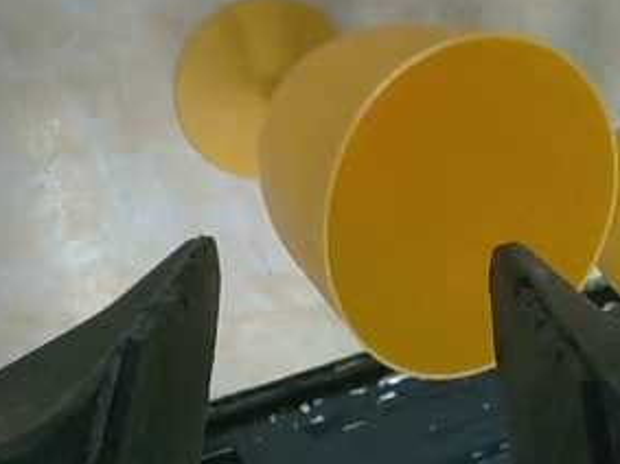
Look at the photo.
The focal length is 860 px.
If I'm looking through this camera, how far away is pixel x=342, y=379?
(A) 75 centimetres (B) 40 centimetres
(B)
If I drew a straight line from pixel x=522, y=176 to pixel x=342, y=379, how long would it be?
(A) 85 centimetres (B) 20 centimetres (C) 41 centimetres
(B)
ok so pixel x=158, y=88 and pixel x=522, y=176, which one is further away from the camera in this shot
(A) pixel x=522, y=176 (B) pixel x=158, y=88
(B)
Work out how far pixel x=143, y=377 is from the camera's viewpoint.
(A) 10 centimetres (B) 14 centimetres (C) 7 centimetres
(A)
Tell me how far into the scene pixel x=193, y=31 sits, measured from the camera.
(A) 142 centimetres (B) 68 centimetres (C) 33 centimetres (D) 16 centimetres
(C)
depth from camera for pixel x=579, y=254
(A) 22 centimetres (B) 11 centimetres (C) 6 centimetres
(A)
Need depth of pixel x=561, y=445 from the camera.
(A) 10 centimetres (B) 7 centimetres (C) 14 centimetres (D) 5 centimetres
(A)
